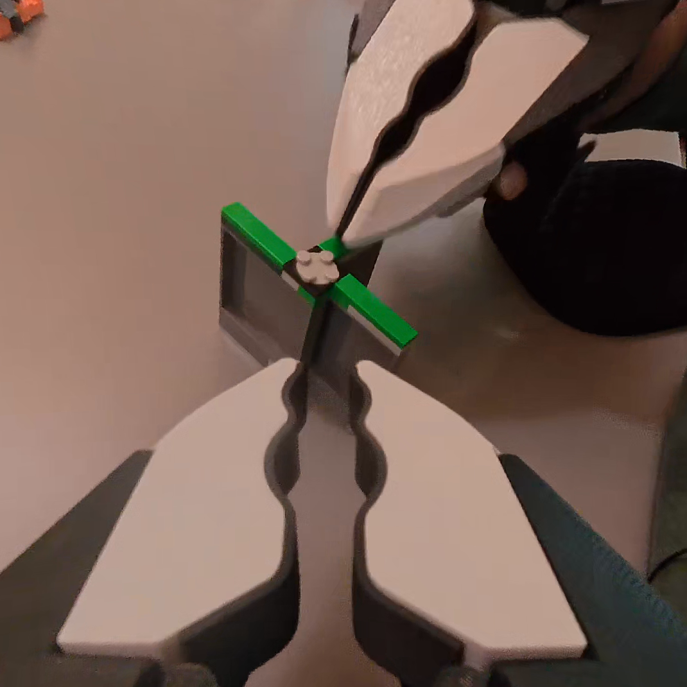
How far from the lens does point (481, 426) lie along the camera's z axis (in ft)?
0.784

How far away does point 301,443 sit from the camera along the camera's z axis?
0.702 ft

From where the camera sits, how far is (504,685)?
0.185 ft

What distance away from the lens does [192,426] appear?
0.098 m

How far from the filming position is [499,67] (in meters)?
0.175

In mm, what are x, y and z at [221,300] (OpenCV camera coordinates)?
(-53, -16, 226)

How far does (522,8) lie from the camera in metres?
0.192

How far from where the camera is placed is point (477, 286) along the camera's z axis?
296 millimetres

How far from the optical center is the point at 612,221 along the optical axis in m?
0.324

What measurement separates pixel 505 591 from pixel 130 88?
358mm

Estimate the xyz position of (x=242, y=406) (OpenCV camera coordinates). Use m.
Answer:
(-0.021, 0.014, 0.104)

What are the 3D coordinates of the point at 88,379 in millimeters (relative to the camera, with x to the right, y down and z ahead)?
(-105, 16, 210)

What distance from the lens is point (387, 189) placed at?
6.83 inches

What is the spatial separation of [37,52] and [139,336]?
0.223 metres
